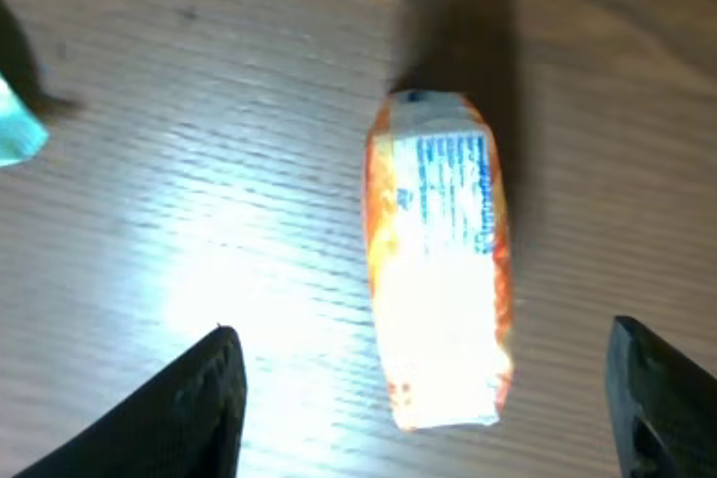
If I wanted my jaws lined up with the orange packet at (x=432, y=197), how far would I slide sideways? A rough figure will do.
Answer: 4 mm to the right
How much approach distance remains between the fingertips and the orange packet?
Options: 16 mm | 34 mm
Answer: 34 mm
